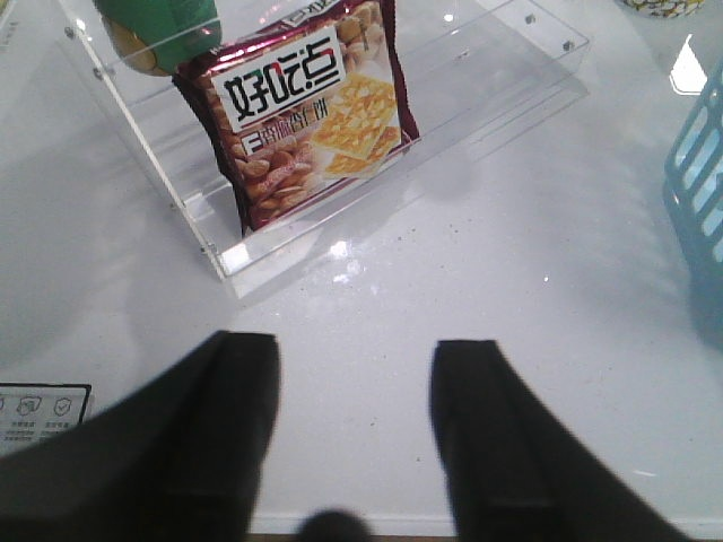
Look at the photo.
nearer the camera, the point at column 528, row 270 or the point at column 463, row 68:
the point at column 528, row 270
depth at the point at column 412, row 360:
34.4cm
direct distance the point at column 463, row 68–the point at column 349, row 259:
21.6cm
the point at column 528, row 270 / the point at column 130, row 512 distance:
33.9cm
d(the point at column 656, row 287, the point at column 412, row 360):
17.2cm
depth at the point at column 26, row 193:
41.5cm
